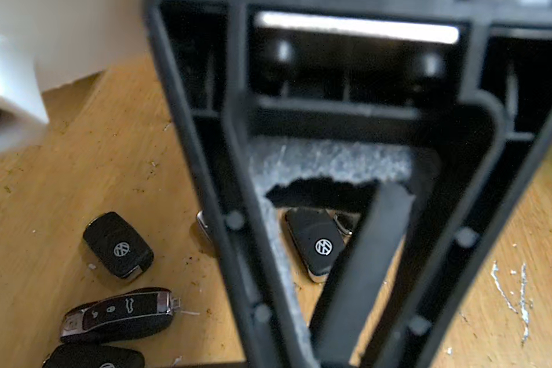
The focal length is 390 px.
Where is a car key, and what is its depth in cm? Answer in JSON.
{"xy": [129, 317], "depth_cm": 25.7}
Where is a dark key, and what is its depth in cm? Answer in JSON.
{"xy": [117, 244], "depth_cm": 29.8}
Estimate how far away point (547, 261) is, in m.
0.281
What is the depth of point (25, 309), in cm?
29.4
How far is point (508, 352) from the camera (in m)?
0.245
